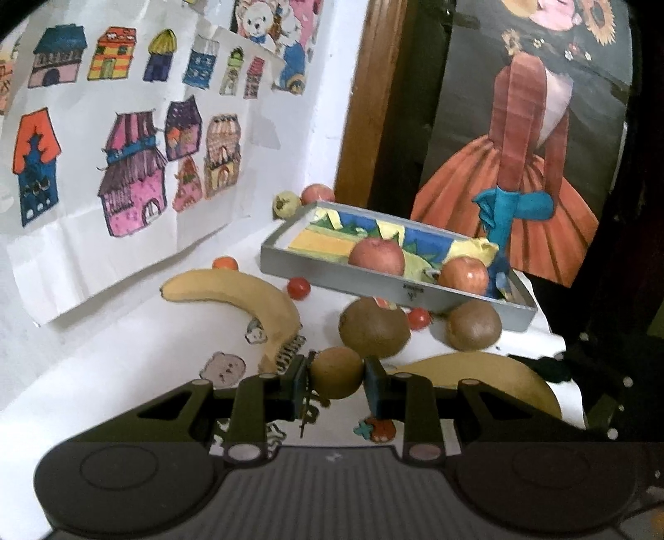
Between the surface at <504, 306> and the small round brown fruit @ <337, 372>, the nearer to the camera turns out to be the small round brown fruit @ <337, 372>.
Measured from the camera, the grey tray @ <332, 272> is 13.9 inches away.
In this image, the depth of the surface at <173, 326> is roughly 10.2 inches.
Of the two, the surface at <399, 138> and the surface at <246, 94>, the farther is the surface at <399, 138>.
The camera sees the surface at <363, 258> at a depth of 13.9 inches.
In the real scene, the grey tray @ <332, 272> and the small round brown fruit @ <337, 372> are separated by 8.8 inches, point to point.
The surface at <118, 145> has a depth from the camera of 7.5 inches.
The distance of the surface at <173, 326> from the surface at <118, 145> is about 6.8 inches.
